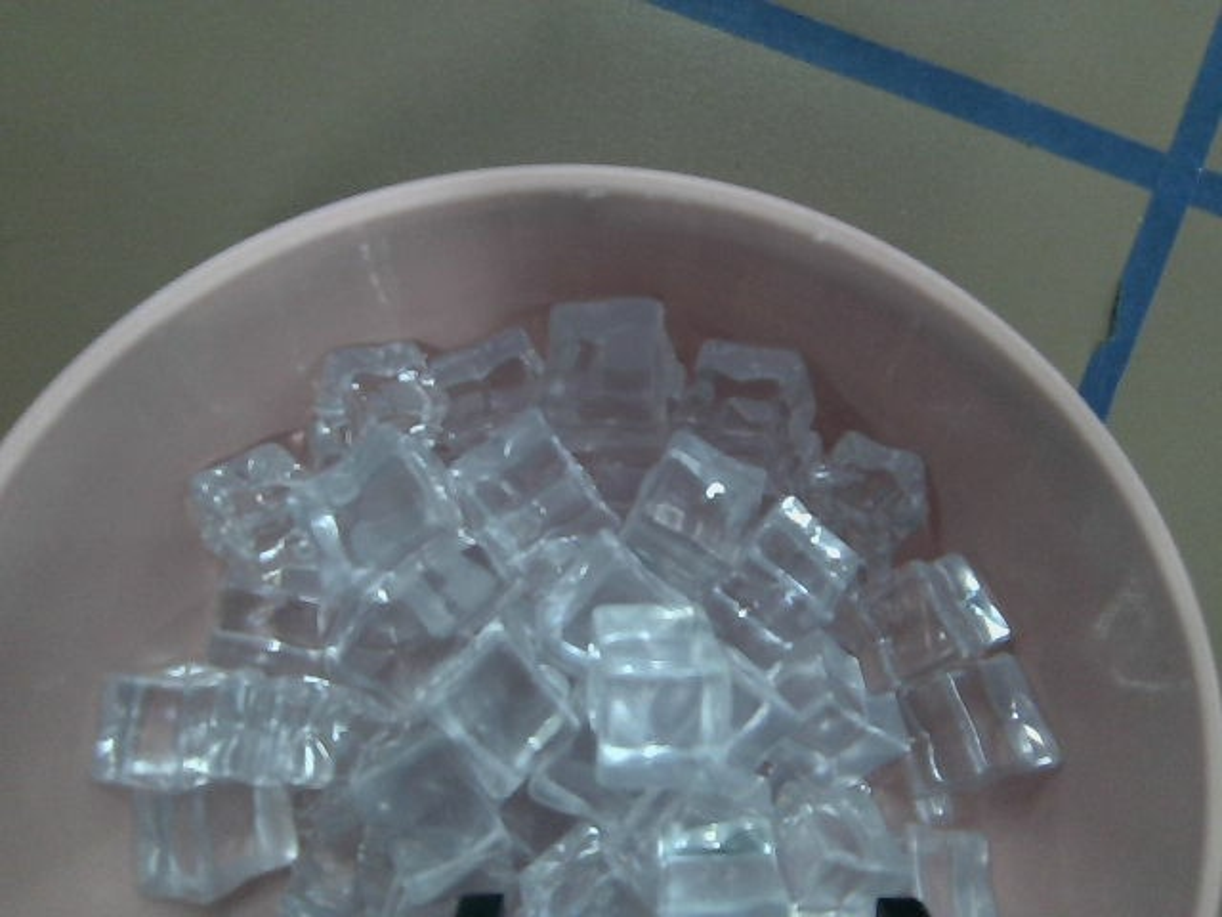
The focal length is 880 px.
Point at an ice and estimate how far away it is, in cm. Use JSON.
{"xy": [205, 839], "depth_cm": 17.1}
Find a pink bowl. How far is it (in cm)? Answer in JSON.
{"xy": [440, 262], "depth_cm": 14.1}
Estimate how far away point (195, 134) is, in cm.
21.0
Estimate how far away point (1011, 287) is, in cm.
22.4
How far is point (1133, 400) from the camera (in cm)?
22.9
